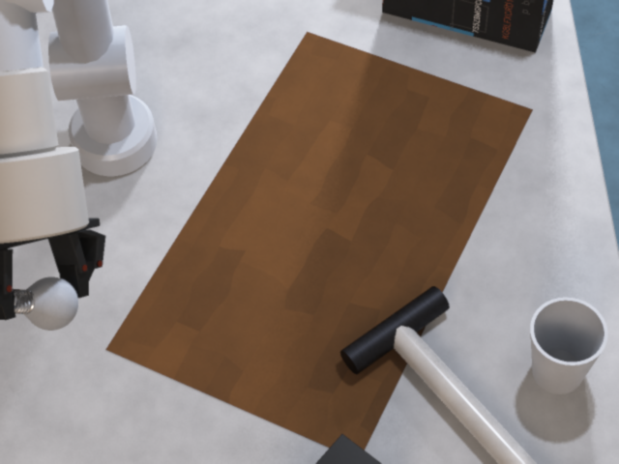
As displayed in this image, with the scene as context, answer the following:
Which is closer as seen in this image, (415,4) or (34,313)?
(34,313)

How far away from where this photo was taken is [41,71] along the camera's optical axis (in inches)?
33.90

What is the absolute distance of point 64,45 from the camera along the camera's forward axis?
120.3 centimetres

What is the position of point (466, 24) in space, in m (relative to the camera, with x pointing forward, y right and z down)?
(1.397, 0.170, -0.225)

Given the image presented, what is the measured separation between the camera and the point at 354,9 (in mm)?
1438

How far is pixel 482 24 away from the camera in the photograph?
138.8cm

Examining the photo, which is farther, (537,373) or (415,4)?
(415,4)

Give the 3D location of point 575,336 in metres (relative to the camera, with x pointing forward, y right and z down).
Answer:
(1.174, 0.243, 0.096)

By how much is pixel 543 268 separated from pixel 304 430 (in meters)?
0.285

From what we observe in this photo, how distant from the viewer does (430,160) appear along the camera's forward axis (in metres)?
1.322

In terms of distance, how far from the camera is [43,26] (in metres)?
1.443

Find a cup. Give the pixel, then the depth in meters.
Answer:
[565, 341], 1.186 meters

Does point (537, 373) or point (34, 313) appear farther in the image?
point (537, 373)

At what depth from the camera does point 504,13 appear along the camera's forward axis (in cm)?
136.1

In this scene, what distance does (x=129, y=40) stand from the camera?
1.243m

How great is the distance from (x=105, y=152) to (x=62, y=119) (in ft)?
0.322

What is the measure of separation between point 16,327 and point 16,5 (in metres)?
0.468

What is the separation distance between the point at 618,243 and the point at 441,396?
1055mm
